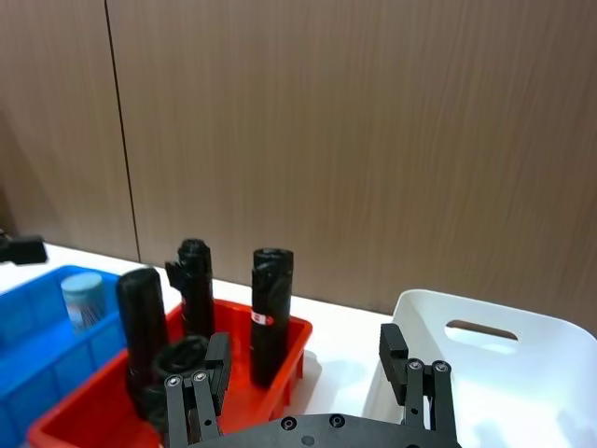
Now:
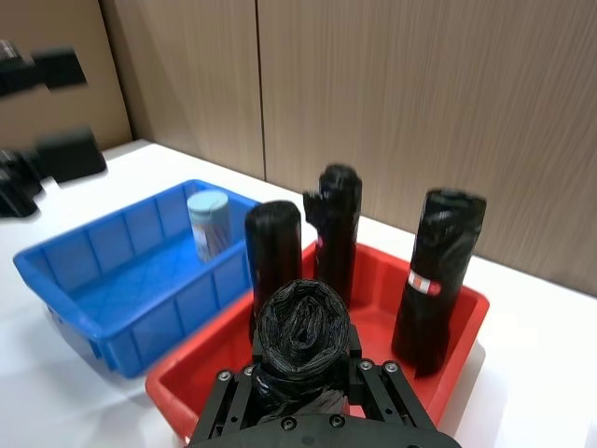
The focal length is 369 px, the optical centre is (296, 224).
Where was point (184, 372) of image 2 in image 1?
[65, 424]
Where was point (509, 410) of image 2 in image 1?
[336, 403]
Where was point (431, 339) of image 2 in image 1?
[275, 361]
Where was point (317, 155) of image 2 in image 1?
[184, 235]
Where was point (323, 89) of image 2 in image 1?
[183, 182]
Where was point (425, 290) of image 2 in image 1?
[263, 323]
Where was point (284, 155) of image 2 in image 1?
[155, 237]
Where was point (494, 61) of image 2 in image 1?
[299, 159]
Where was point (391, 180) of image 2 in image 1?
[246, 249]
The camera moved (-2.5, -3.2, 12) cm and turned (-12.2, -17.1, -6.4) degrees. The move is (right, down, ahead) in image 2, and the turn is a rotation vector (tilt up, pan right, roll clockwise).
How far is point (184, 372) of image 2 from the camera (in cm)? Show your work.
Match in image 1: (65, 424)
Lens distortion: small
Without the rotation = (65, 424) rotated by (12.2, 17.1, 6.4) degrees = (196, 298)
Disparity in y = 298 - 372 = -74 px
Pixels from centre = 298 - 224 = 74 px
Depth = (focal length * move down - pixels from centre * move ahead) / disparity = (369 * (-3.2) - 74 * 12) / (-74) = (-1180.8 - 888) / (-74) = -2068.8 / (-74) = 28.0 cm
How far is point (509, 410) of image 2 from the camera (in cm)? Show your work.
Match in image 1: (336, 403)
Lens distortion: small
Without the rotation = (336, 403) rotated by (12.2, 17.1, 6.4) degrees = (430, 332)
Disparity in x = 430 - 509 = -79 px
Pixels from centre = 430 - 296 = 134 px
Depth = (focal length * move right - pixels from centre * move ahead) / disparity = (369 * (-2.5) - 134 * 12) / (-79) = (-922.5 - 1608) / (-79) = -2530.5 / (-79) = 32.0 cm
